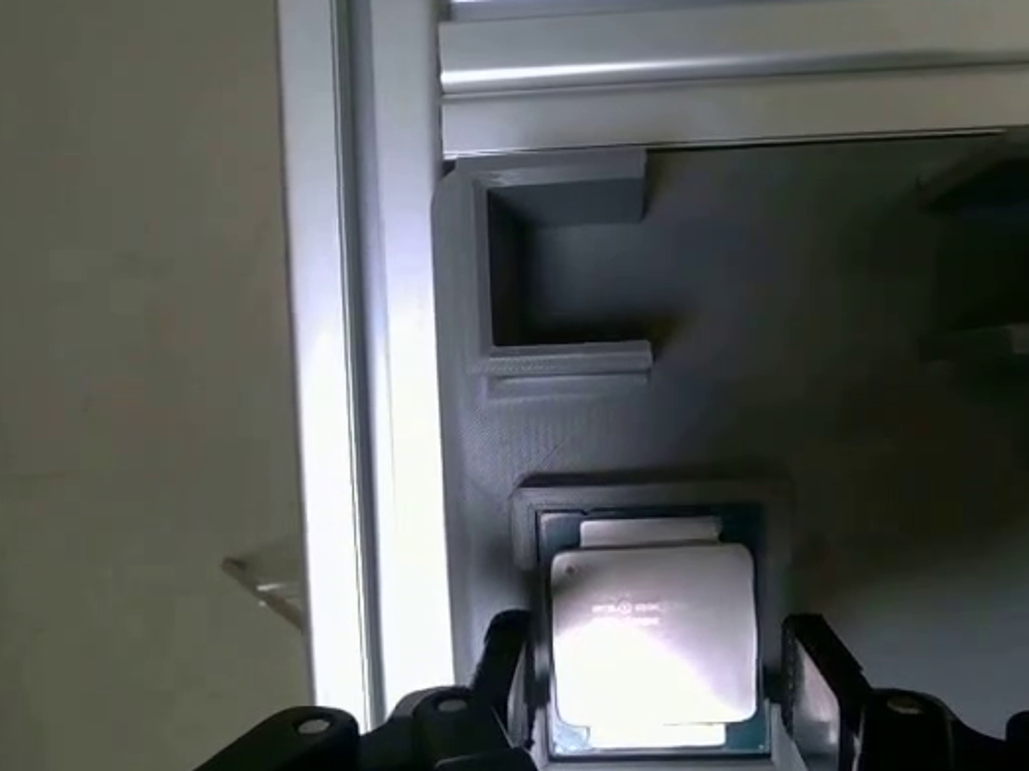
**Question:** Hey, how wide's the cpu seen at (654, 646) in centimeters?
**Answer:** approx. 4.2 cm

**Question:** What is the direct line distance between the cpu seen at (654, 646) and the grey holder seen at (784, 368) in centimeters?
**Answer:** approx. 6.5 cm

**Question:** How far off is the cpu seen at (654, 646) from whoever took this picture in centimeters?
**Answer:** approx. 15.8 cm

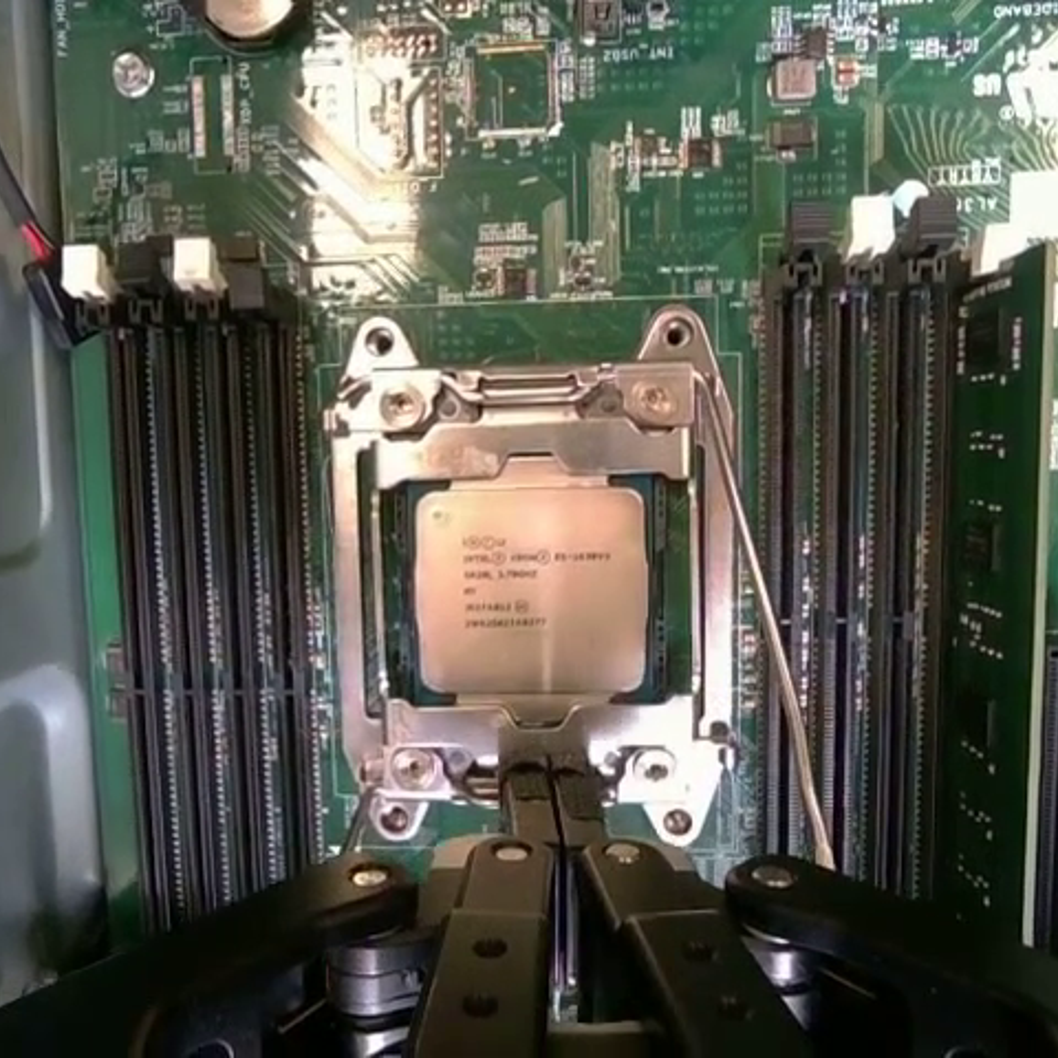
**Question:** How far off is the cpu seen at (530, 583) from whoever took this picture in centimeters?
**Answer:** approx. 16.2 cm

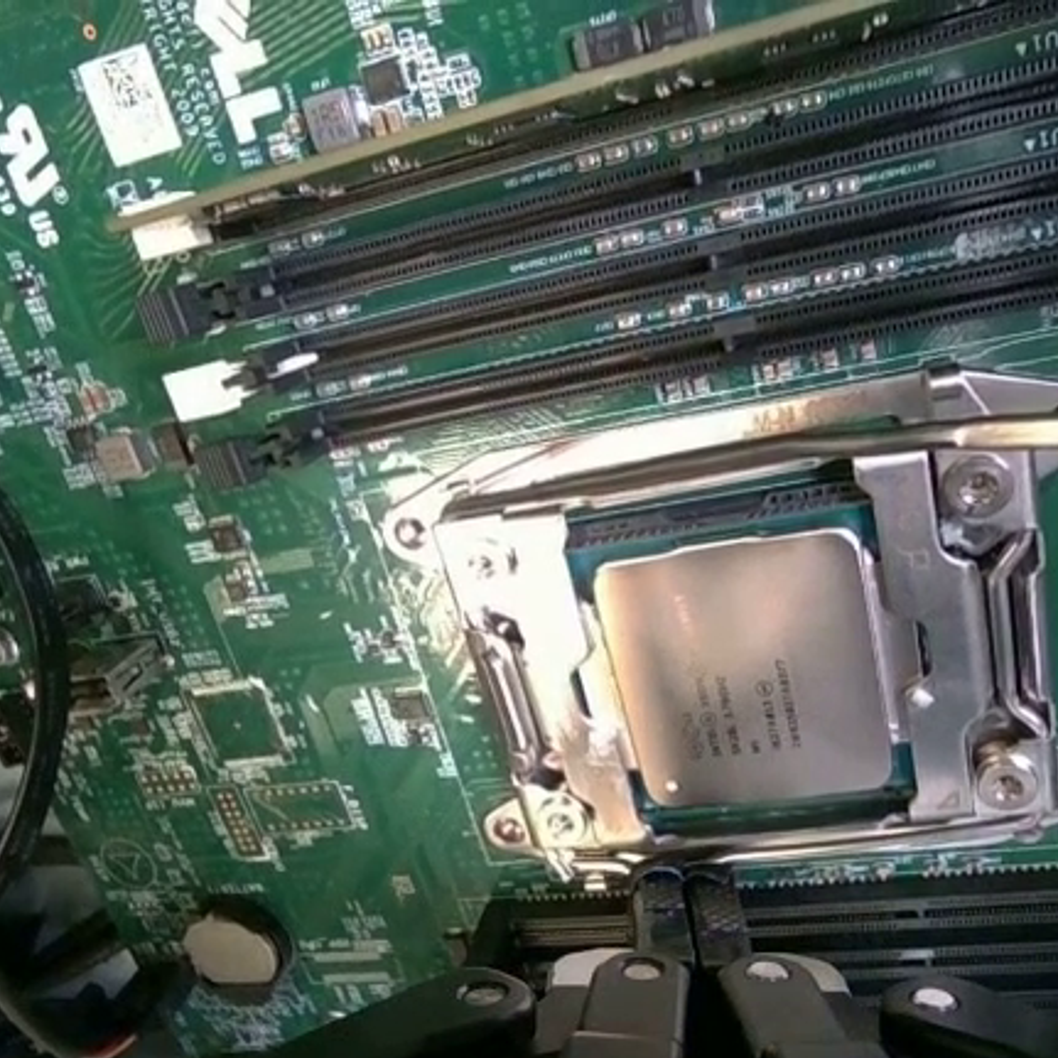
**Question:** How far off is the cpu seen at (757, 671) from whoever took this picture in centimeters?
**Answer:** approx. 14.0 cm

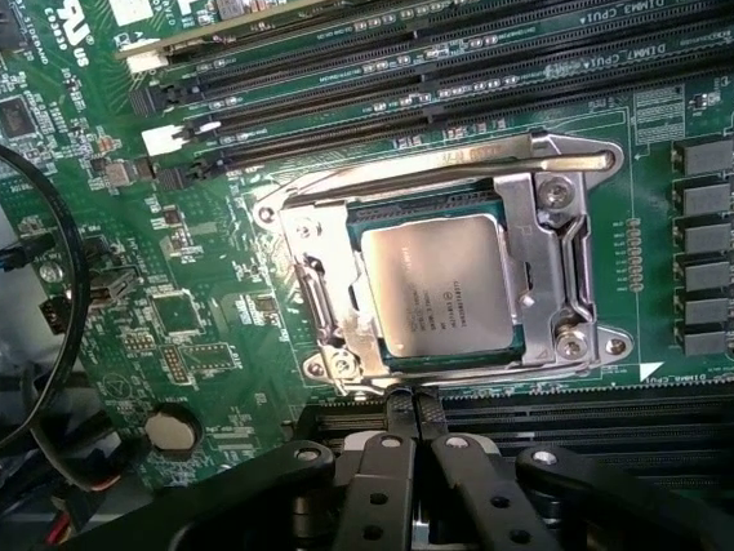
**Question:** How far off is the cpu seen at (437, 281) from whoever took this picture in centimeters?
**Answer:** approx. 14.4 cm

